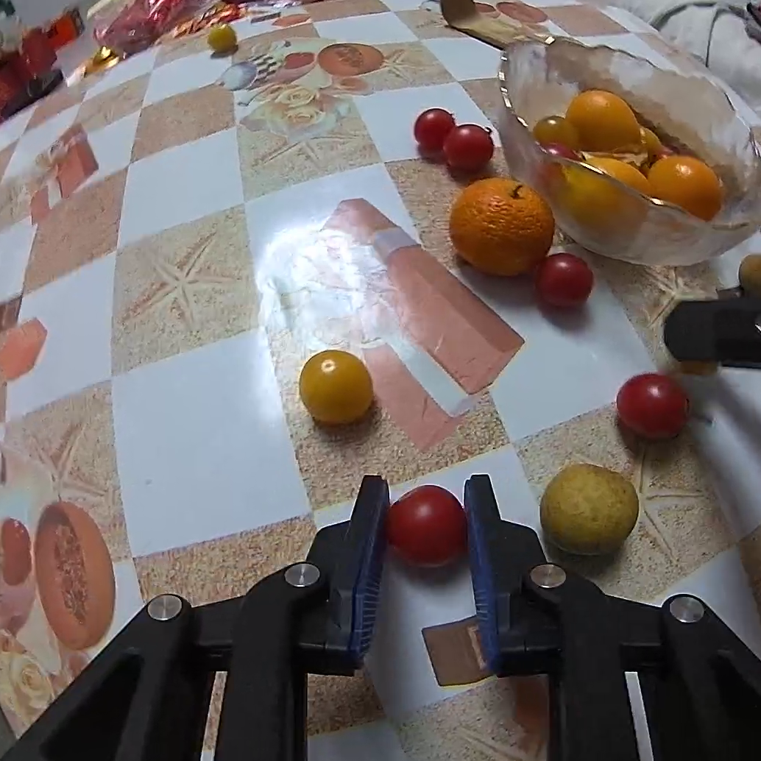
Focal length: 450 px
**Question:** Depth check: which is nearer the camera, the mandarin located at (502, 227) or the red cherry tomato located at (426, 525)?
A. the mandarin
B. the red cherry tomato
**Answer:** B

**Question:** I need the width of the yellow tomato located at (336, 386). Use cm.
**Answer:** 2.2 cm.

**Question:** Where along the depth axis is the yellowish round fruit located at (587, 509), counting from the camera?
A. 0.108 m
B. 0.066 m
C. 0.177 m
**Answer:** A

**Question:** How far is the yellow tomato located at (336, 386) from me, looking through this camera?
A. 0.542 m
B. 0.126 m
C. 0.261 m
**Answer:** B

